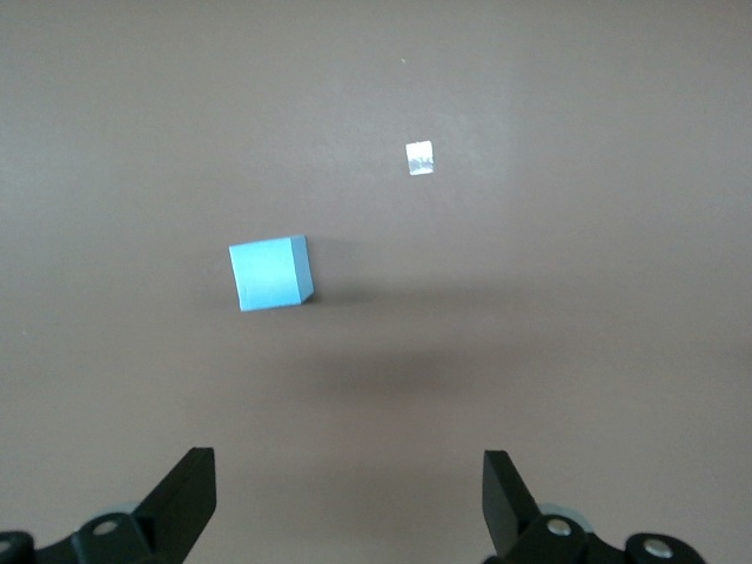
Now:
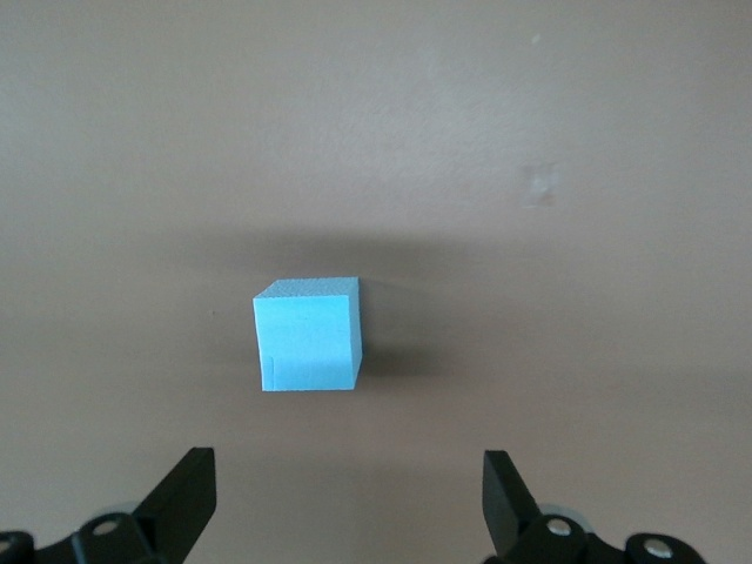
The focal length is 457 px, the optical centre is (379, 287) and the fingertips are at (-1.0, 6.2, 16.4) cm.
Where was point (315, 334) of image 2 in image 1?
[271, 266]
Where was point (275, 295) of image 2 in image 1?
[243, 244]
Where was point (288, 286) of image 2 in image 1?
[255, 241]
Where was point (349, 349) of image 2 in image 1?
[294, 274]
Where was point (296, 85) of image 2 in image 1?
[250, 108]
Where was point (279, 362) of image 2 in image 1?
[250, 289]
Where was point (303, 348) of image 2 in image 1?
[265, 277]
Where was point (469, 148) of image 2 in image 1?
[369, 138]
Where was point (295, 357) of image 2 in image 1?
[260, 284]
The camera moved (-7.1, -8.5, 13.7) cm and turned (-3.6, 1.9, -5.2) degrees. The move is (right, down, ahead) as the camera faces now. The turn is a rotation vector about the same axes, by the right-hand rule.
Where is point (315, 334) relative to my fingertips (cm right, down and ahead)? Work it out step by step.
Match in image 1: (271, 266)
Lens distortion: small
Without the rotation = (271, 266) rotated by (3.6, -1.9, 5.2) degrees = (258, 226)
Disparity in y = 226 − 334 = -108 px
Pixels from centre = 226 − 287 = -61 px
Depth = (focal length × move down − pixels from centre × move ahead) / disparity = (457 × (-8.5) − (-61) × 13.7) / (-108) = (-3884.5 − (-835.7)) / (-108) = -3048.8 / (-108) = 28.2 cm
Right of the camera = (x − centre x) × depth / focal length = (315 − 379) × 28.2 / 457 = -3.9 cm
Down from the camera = (y − centre y) × depth / focal length = (334 − 287) × 28.2 / 457 = 2.9 cm
From the fingertips = (right, down, depth) − fingertips = (-3.9, 2.9, 28.2) − (-1.0, 6.2, 16.4) = (-2.9, -3.3, 11.8) cm
Would the fingertips close on that exact spot? no
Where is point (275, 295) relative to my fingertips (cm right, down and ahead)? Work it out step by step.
Match in image 1: (243, 244)
Lens distortion: small
Without the rotation = (243, 244) rotated by (3.6, -1.9, 5.2) degrees = (231, 201)
Disparity in y = 201 − 295 = -94 px
Pixels from centre = 201 − 287 = -86 px
Depth = (focal length × move down − pixels from centre × move ahead) / disparity = (457 × (-8.5) − (-86) × 13.7) / (-94) = (-3884.5 − (-1178.2)) / (-94) = -2706.3 / (-94) = 28.8 cm
Right of the camera = (x − centre x) × depth / focal length = (275 − 379) × 28.8 / 457 = -6.6 cm
Down from the camera = (y − centre y) × depth / focal length = (295 − 287) × 28.8 / 457 = 0.5 cm
From the fingertips = (right, down, depth) − fingertips = (-6.6, 0.5, 28.8) − (-1.0, 6.2, 16.4) = (-5.6, -5.7, 12.4) cm
Would the fingertips close on that exact spot? no
